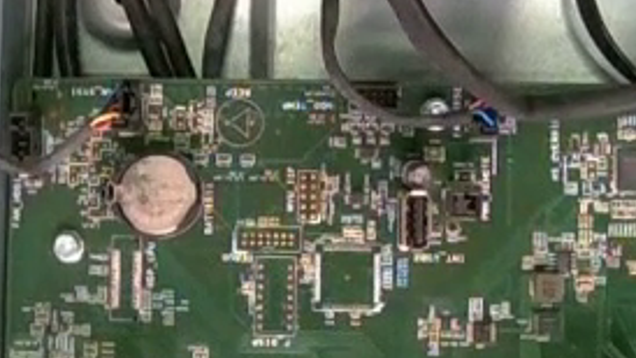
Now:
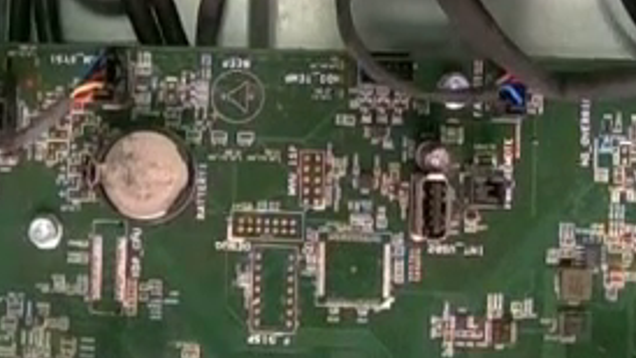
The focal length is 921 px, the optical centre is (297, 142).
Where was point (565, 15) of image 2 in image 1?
[538, 42]
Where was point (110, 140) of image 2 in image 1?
[125, 164]
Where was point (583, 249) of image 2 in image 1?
[555, 256]
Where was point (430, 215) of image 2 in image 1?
[414, 227]
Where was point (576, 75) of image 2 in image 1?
[545, 99]
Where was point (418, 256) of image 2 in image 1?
[406, 265]
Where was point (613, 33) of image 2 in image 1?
[582, 59]
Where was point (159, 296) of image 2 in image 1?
[171, 304]
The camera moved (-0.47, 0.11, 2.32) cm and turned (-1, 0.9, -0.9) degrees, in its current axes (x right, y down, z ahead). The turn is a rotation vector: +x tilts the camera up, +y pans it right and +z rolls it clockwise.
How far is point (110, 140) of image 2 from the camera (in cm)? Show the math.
Match in image 1: (125, 164)
Lens distortion: small
Without the rotation = (125, 164) rotated by (1, -0.9, 0.9) degrees = (110, 145)
Shift in y = 145 - 140 = 5 px, too small to triangulate
Depth by eye ≈ 21.0 cm
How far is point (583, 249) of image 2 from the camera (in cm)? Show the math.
Match in image 1: (555, 256)
Lens distortion: small
Without the rotation = (555, 256) rotated by (1, -0.9, 0.9) degrees = (537, 243)
Shift in x = 537 - 583 = -46 px
Pixels from centre = 537 - 297 = 240 px
Depth = (focal length × move right - pixels from centre × move ahead) / shift = (921 × (-0.47) - 240 × 2.32) / (-46) = (-432.87 - 556.8) / (-46) = -989.67 / (-46) = 21.5 cm
